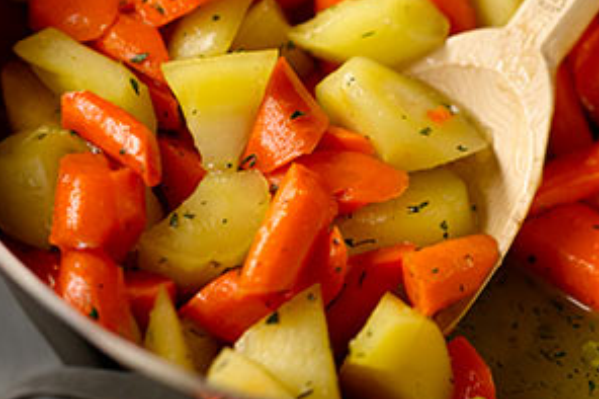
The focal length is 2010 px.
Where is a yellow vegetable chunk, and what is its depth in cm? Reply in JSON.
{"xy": [397, 116], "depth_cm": 41.8}
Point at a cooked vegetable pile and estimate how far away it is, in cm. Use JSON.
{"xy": [367, 165], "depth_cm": 41.1}
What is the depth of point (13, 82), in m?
0.431
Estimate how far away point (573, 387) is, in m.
0.412
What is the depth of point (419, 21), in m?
0.434
